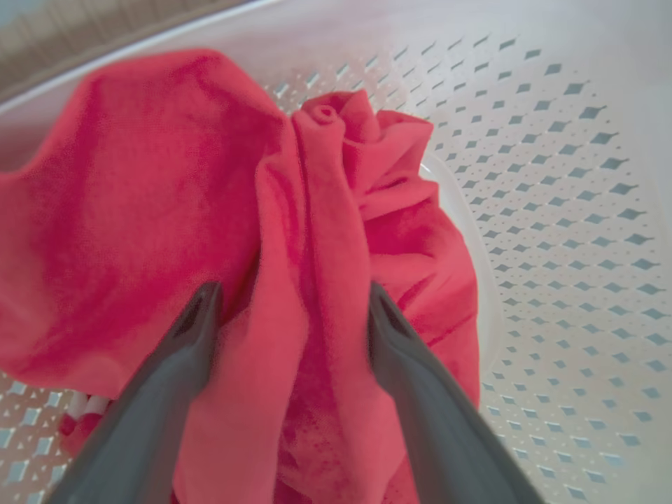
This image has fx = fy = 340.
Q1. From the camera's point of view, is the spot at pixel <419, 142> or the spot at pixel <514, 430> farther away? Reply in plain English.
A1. The spot at pixel <514, 430> sits farther back.

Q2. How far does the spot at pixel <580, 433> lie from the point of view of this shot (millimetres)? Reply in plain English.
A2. It's 175 mm away.

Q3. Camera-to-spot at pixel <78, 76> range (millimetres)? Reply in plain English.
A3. The camera is 71 mm from the spot at pixel <78, 76>.

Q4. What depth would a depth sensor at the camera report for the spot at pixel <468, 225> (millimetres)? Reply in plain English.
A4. Close to 220 mm.

